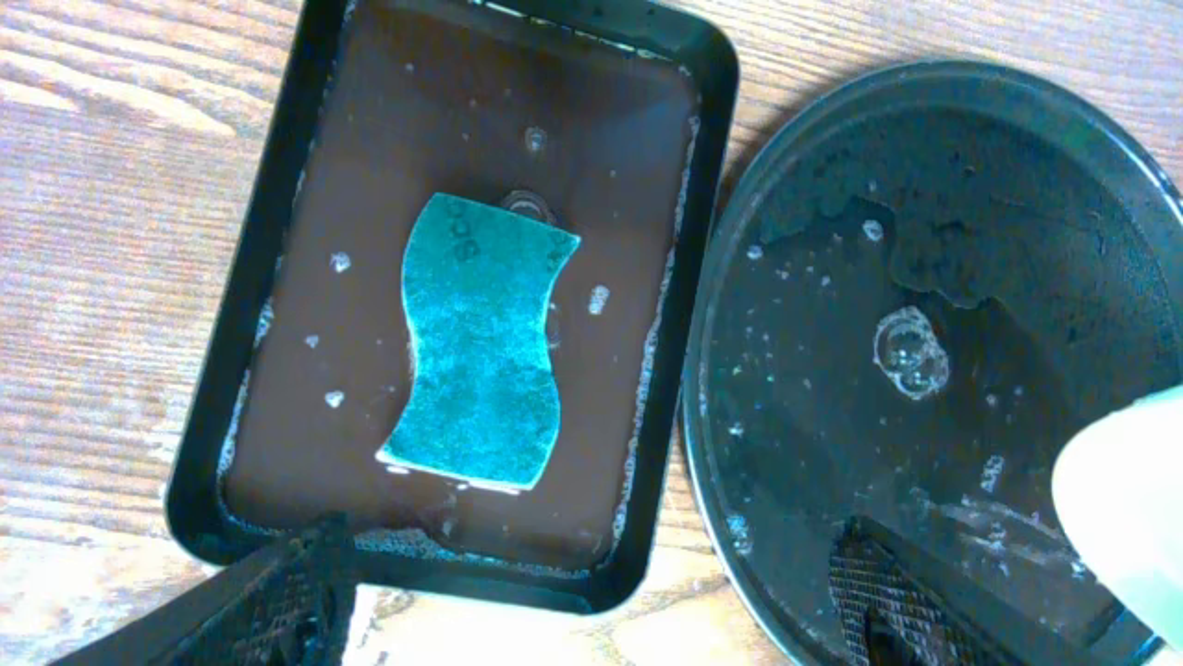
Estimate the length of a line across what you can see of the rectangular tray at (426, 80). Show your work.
True size ≈ 19.1 cm
Edge pixels: (239, 247), (686, 330)
Size in the image = √((686 − 239)² + (330 − 247)²) = 455 px
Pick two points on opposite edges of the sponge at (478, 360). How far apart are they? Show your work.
True size ≈ 11.4 cm
Edge pixels: (462, 479), (500, 209)
Size in the image = √((500 − 462)² + (479 − 209)²) = 273 px
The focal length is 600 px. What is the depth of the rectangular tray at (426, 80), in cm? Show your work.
Distance from the camera = focal length × true size / size in the image = 600 × 19.1 / 455 = 25.2 cm
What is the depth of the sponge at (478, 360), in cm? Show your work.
Distance from the camera = focal length × true size / size in the image = 600 × 11.4 / 273 = 25.1 cm
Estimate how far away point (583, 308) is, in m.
0.288
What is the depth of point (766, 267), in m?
0.308
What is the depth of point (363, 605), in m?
0.263
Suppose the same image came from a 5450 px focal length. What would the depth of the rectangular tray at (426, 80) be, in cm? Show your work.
Distance from the camera = focal length × true size / size in the image = 5450 × 19.1 / 455 = 228.8 cm
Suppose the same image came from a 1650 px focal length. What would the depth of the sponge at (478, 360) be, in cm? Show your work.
Distance from the camera = focal length × true size / size in the image = 1650 × 11.4 / 273 = 68.9 cm
